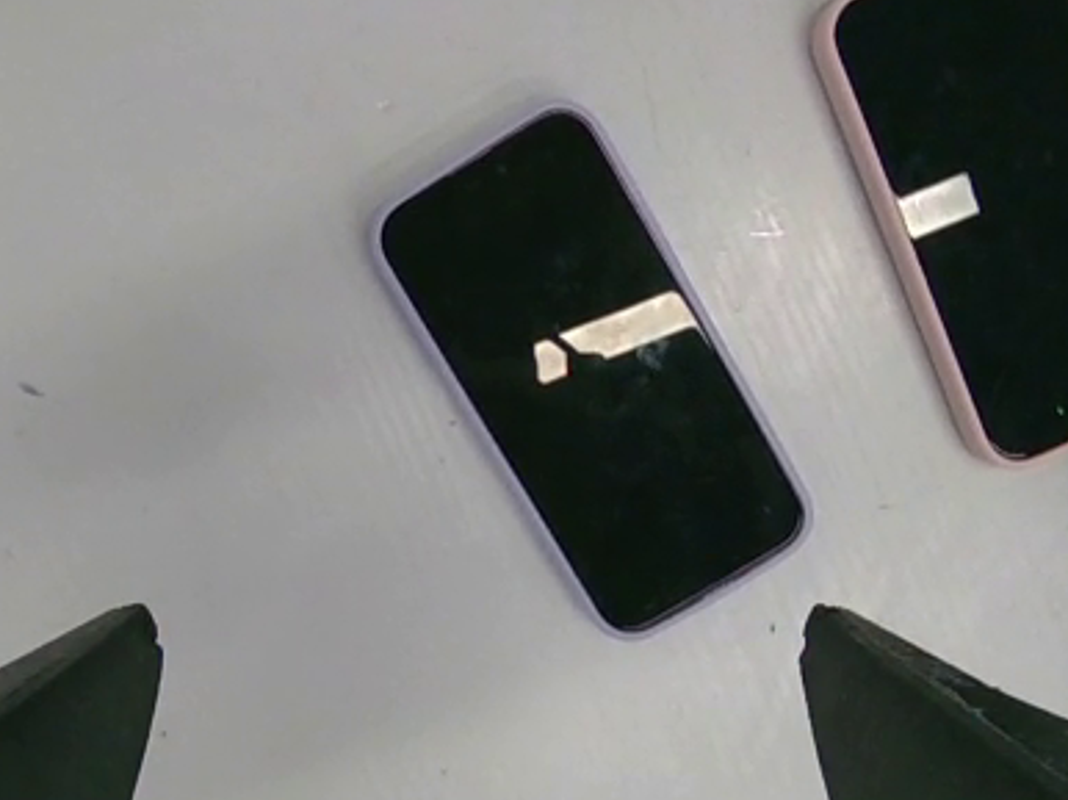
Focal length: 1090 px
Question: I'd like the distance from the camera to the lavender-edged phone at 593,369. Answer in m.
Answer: Its depth is about 0.318m.

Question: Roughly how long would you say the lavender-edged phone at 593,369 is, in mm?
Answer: That's around 144mm.

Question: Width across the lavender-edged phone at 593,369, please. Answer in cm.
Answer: About 6.9cm, judging by the image.

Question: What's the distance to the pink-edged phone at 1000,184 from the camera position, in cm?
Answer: About 31.4cm from the camera.

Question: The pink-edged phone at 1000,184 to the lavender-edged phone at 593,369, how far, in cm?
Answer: Best guess: 13.0cm.

